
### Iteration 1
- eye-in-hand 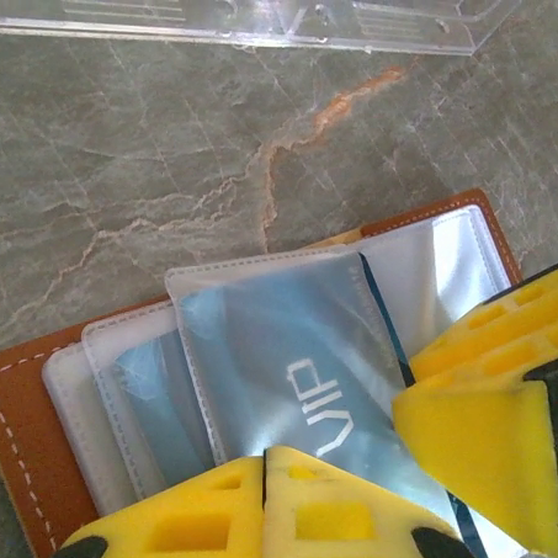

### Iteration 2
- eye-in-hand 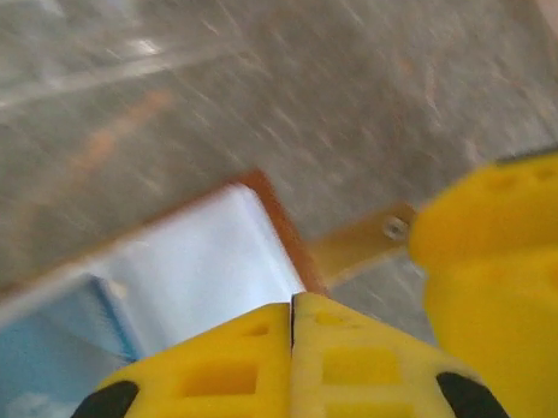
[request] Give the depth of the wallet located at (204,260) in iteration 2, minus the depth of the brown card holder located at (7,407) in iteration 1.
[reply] 3.6 inches
